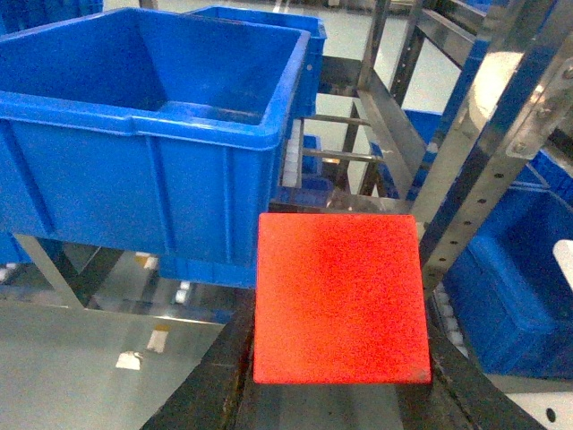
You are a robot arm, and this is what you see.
[request] Find the distance between the plain matte red magnetic block near x=338, y=300 and the camera. Answer in metres.
[reply] 0.073 metres
[request] What's the camera depth reading for the solid deep blue crate near x=143, y=125? Answer in metres.
[reply] 0.274 metres
[request] Is distance camera to pixel x=372, y=248 smaller than 0.16 metres? True or false?
[reply] true
[request] checking depth order, pixel x=12, y=171 or pixel x=473, y=406 nearer the camera?
[reply] pixel x=473, y=406
